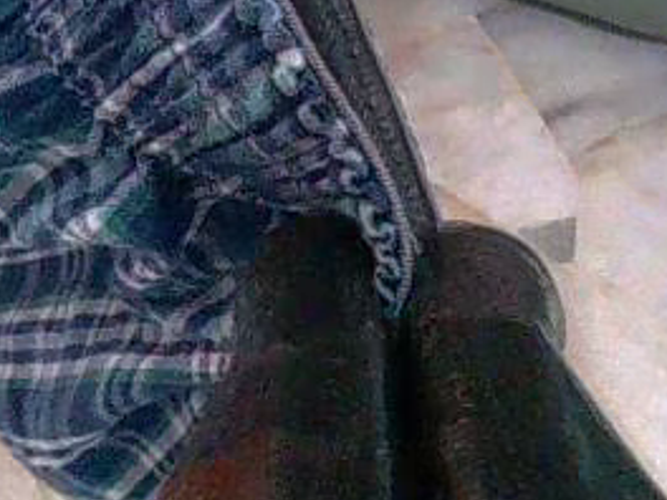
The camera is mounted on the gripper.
quick q: the spot at pixel (109, 97) under 200 millimetres from the cam?
Yes.
Tell me how far into the scene the spot at pixel (506, 165) sits, measured from the camera.
Roughly 1003 millimetres.
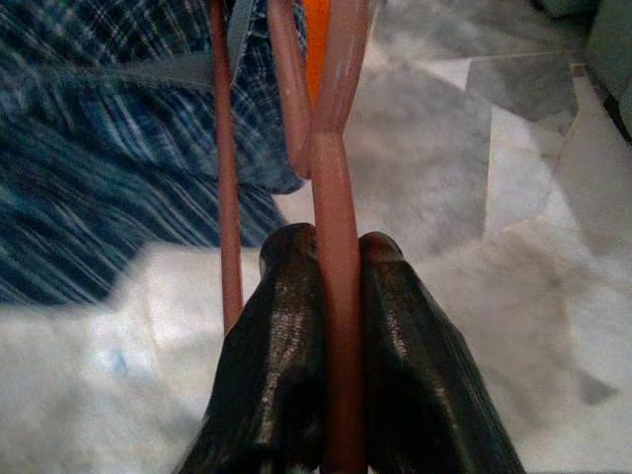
quick q: the spot at pixel (124, 402) under 2000 millimetres from the cam?
Yes.
Tell me how far into the scene the spot at pixel (565, 159) sits, measured from the camera.
Roughly 833 millimetres.
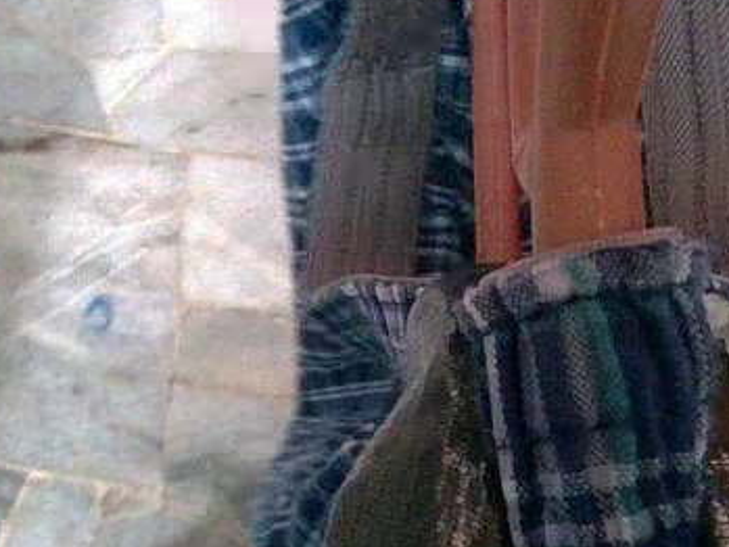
quick q: the spot at pixel (51, 211) under 400 millimetres from the cam?
No.
Tell me how far into the scene the spot at pixel (46, 201) sits, measured from the camera.
Roughly 828 millimetres.
